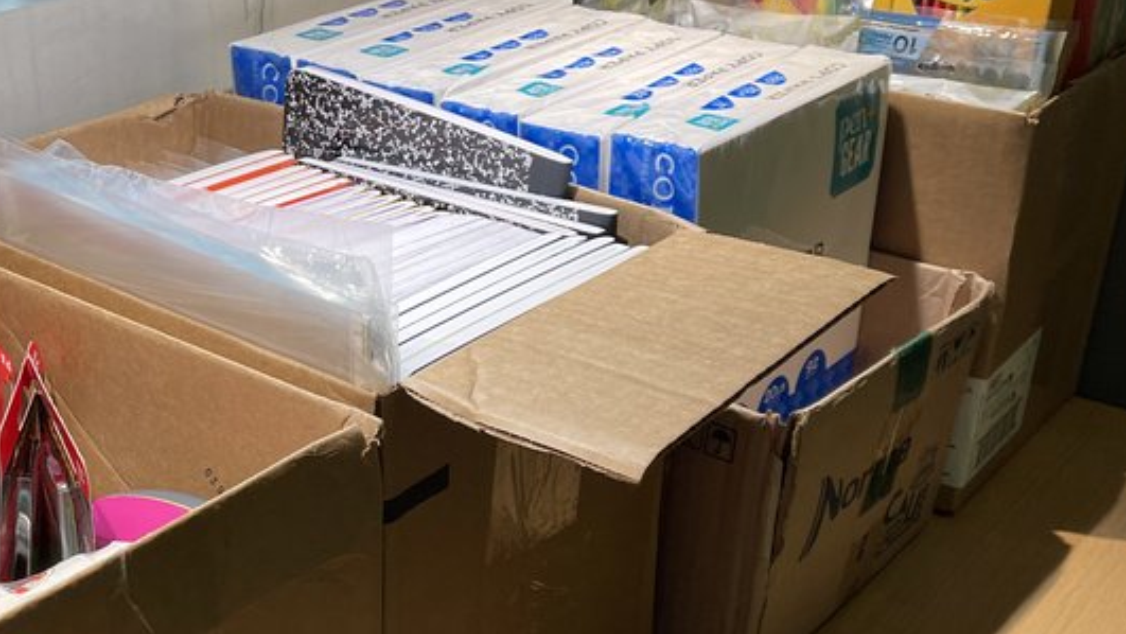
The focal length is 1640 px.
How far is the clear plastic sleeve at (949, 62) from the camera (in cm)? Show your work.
Edge pixels: (857, 48), (1063, 68)
Real span: about 14.1 cm
Span in pixels = sqrt((1063 - 857)^2 + (68 - 48)^2) = 207 px
Depth = focal length * real span / span in pixels = 1640 * 14.1 / 207 = 111.7 cm
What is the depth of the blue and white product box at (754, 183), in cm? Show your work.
Edge pixels: (786, 55), (786, 415)
Real span: about 22.0 cm
Span in pixels = 415 - 55 = 360 px
Depth = focal length * real span / span in pixels = 1640 * 22.0 / 360 = 100.2 cm
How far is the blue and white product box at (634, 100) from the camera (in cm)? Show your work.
Edge pixels: (575, 184), (730, 35)
Real span: about 13.2 cm
Span in pixels = sqrt((730 - 575)^2 + (184 - 35)^2) = 215 px
Depth = focal length * real span / span in pixels = 1640 * 13.2 / 215 = 100.7 cm
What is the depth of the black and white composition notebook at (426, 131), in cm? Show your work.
Edge pixels: (282, 118), (572, 165)
Real span: about 17.8 cm
Span in pixels = sqrt((572 - 282)^2 + (165 - 118)^2) = 294 px
Depth = focal length * real span / span in pixels = 1640 * 17.8 / 294 = 99.3 cm
